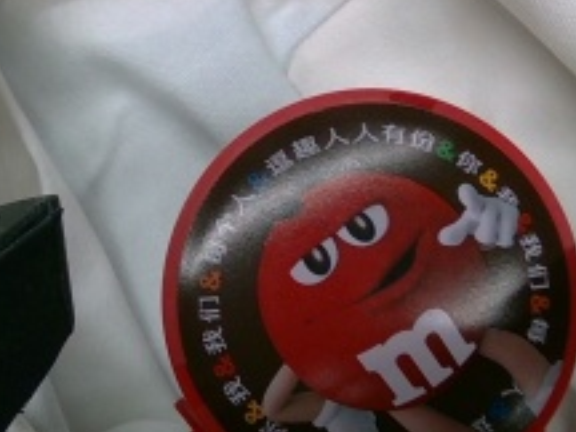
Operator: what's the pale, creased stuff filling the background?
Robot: It looks like white fabric with soft folds.
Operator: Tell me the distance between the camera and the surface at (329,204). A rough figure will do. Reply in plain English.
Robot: Roughly 9cm.
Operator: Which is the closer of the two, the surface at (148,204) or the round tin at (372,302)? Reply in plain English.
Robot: That would be the round tin at (372,302).
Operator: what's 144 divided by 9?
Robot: 144 divided by 9 is 16.
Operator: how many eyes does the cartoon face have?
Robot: Two eyes
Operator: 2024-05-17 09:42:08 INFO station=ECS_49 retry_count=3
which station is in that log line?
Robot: The station is ECS_49.
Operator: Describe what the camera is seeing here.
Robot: A round, red-rimmed M&M's tin with a red candy character and Chinese text on it sits on white fabric, with a dark object at the left edge.
